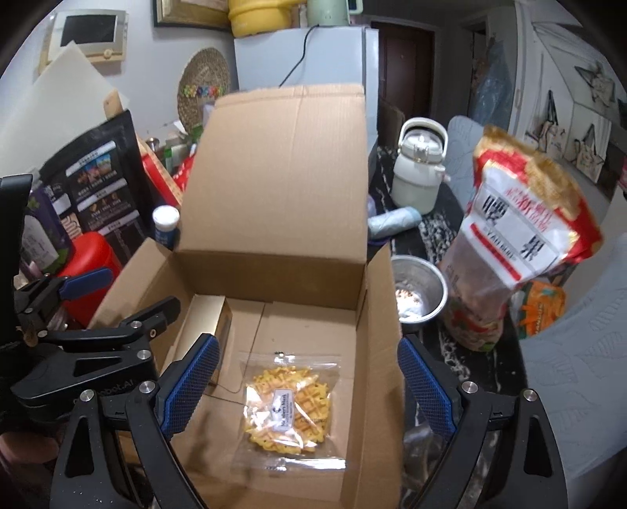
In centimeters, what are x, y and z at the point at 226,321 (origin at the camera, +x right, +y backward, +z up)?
(-9.9, -27.5, -6.6)

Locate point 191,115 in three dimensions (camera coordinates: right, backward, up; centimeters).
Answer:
(-26.2, -41.1, 33.6)

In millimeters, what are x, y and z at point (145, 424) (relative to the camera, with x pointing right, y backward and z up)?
(-51, -50, -49)

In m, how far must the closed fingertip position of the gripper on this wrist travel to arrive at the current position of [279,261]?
0.14

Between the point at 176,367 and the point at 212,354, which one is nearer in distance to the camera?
the point at 176,367

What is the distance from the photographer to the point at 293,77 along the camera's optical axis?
644 mm

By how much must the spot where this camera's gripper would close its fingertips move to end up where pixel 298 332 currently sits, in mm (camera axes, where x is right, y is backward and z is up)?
(-13, -152, -41)

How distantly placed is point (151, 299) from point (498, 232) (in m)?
0.37

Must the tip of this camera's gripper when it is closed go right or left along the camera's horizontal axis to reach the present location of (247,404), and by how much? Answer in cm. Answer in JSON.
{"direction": "left", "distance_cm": 5.9}

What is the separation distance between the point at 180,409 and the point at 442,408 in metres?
0.09

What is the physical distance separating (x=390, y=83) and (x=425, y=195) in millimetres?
3352

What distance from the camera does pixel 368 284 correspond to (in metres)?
0.22

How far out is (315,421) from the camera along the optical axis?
18.4cm

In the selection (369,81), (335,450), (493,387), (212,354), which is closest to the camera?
(212,354)

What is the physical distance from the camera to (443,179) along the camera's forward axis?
405mm

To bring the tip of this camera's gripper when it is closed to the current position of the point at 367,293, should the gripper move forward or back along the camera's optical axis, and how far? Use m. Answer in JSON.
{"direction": "forward", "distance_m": 0.089}

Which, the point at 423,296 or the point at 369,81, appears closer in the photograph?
the point at 423,296

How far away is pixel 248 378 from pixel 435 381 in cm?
21.5

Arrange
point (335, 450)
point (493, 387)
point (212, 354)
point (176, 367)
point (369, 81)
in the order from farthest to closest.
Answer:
point (369, 81)
point (493, 387)
point (335, 450)
point (212, 354)
point (176, 367)

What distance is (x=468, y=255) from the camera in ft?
0.70

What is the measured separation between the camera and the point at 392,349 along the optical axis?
145 mm

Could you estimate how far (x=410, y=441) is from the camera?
0.591 feet

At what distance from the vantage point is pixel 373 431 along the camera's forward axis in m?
0.12

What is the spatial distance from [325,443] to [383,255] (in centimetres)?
18.7

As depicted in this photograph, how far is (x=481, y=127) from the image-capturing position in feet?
1.53

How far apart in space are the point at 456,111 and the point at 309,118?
3069 millimetres
